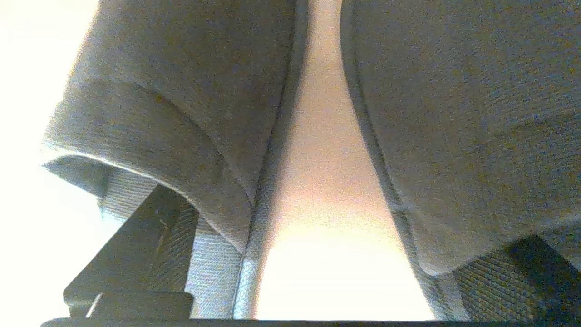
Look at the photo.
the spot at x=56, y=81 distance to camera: 158 millimetres.
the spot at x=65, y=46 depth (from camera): 157 millimetres.
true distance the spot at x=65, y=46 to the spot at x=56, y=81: 20 millimetres.
